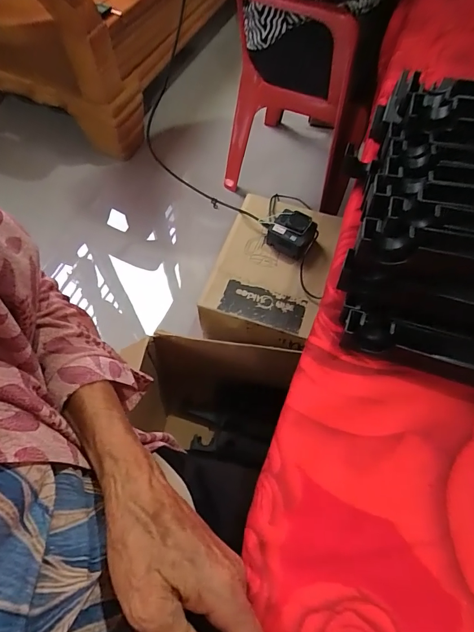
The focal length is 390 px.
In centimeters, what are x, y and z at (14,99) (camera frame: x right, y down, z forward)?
(-69.3, -67.5, 120.4)

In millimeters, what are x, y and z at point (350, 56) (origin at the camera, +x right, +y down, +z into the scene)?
(267, -614, 914)

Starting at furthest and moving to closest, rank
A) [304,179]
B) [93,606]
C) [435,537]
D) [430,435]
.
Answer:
1. [304,179]
2. [430,435]
3. [435,537]
4. [93,606]

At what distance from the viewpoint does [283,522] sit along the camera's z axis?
0.914 feet

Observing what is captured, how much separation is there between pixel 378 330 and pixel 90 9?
1.00 meters

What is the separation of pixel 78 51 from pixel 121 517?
3.763 ft

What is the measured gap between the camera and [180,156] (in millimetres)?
1499

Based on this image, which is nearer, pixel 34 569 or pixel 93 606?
pixel 34 569

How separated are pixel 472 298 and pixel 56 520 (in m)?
0.33

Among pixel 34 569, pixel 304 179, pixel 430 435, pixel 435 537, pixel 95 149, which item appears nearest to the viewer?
pixel 34 569

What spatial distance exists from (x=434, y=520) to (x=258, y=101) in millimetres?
1047

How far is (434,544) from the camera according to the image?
0.27m

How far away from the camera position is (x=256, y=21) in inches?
34.72

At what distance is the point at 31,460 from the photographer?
20.4cm

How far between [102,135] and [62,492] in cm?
118.3

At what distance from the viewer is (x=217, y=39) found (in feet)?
7.40

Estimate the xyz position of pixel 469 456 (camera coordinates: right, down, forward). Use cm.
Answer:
(18.0, 10.8, 29.9)

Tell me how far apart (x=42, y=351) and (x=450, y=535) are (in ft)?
1.08

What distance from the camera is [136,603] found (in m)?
0.20

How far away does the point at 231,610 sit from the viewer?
20.5 cm

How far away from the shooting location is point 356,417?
318mm

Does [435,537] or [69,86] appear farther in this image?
[69,86]
